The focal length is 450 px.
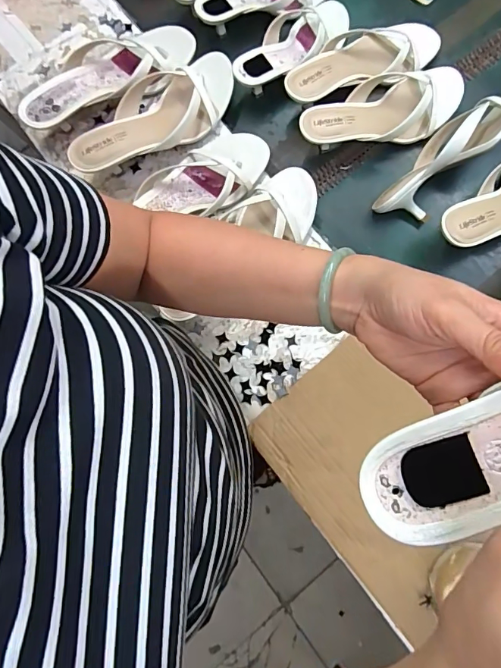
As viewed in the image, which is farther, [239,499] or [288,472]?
[288,472]

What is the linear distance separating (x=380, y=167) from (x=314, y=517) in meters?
0.477

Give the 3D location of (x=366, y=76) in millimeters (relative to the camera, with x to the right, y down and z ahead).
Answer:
(166, -367, 580)

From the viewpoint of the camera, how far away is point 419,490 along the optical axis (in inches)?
9.01

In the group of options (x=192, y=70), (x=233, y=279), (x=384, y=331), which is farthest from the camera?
(x=192, y=70)

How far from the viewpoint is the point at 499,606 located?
165mm

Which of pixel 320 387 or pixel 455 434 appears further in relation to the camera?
pixel 320 387

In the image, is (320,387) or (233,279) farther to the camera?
(320,387)

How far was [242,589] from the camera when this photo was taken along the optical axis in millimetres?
1285

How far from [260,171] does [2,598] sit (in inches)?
20.32

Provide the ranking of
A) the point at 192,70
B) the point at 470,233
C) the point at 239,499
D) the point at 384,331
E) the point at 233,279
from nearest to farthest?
1. the point at 384,331
2. the point at 233,279
3. the point at 239,499
4. the point at 470,233
5. the point at 192,70

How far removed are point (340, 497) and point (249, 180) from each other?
413 mm

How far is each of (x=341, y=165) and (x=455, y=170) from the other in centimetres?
17.2

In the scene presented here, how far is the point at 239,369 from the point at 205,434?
242 millimetres

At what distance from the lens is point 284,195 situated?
56.1 centimetres

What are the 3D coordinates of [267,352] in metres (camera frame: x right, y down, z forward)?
(0.025, 0.020, 0.579)

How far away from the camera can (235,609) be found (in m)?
1.263

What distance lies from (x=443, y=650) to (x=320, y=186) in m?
0.544

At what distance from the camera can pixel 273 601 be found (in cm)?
126.9

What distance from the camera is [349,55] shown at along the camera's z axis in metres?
0.601

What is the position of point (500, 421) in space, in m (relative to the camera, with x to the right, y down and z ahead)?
(0.126, 0.043, 0.218)

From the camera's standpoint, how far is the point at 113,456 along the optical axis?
9.38 inches

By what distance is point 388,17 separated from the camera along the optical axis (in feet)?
2.017
